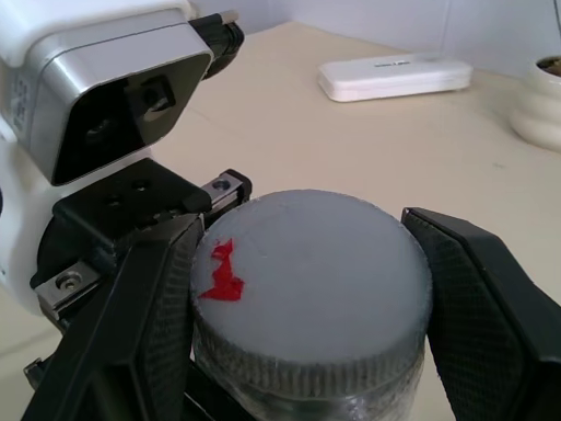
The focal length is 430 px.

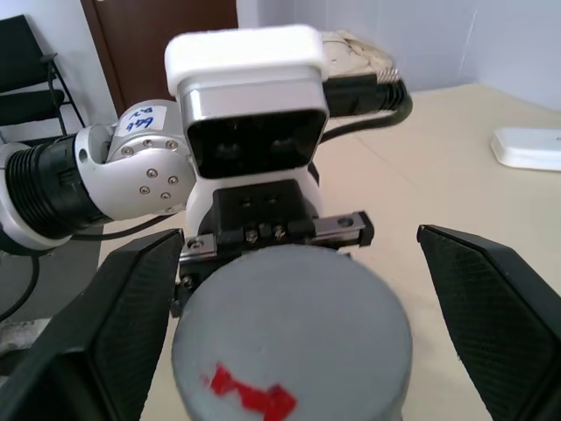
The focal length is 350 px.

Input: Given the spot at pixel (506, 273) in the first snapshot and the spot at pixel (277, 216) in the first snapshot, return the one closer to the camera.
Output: the spot at pixel (506, 273) in the first snapshot
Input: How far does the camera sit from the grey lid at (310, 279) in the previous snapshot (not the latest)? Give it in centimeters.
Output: 8.4 cm
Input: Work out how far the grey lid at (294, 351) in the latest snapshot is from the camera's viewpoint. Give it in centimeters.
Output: 6.9 cm
